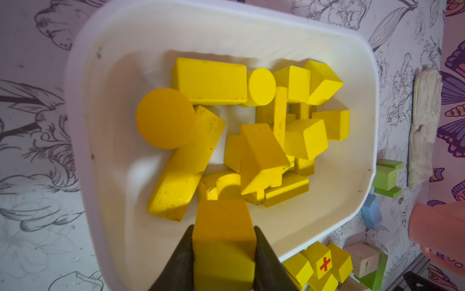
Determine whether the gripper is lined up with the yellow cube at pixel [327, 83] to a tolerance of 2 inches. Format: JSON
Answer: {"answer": false}
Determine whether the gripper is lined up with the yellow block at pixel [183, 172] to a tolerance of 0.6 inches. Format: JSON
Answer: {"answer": false}
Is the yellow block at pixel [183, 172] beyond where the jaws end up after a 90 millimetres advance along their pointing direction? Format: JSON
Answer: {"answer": false}
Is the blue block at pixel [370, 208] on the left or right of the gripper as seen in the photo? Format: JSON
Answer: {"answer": "right"}
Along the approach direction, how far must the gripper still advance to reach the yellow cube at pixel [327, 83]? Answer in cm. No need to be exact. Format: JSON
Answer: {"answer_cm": 10}
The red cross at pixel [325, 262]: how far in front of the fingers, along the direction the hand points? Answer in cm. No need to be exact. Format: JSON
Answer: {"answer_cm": 6}
